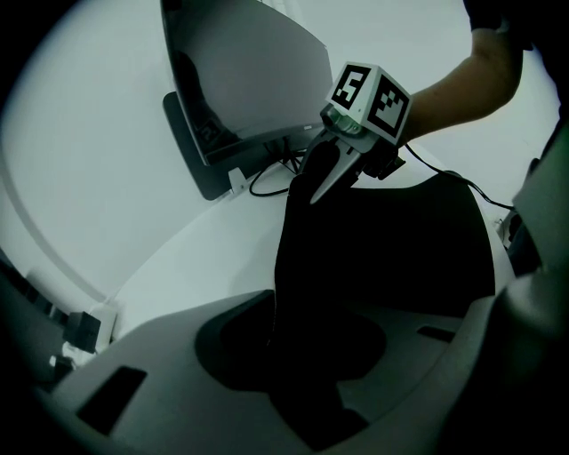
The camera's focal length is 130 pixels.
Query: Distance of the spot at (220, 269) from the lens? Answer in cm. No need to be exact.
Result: 16 centimeters.
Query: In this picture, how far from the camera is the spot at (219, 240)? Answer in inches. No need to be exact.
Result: 8 inches.
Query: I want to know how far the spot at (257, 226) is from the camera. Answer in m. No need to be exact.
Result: 0.21 meters.
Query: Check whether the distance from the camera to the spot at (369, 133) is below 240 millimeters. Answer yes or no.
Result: Yes.
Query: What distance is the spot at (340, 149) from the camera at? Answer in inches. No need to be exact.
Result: 6 inches.
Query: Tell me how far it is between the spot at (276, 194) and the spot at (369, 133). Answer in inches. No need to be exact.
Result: 8 inches.
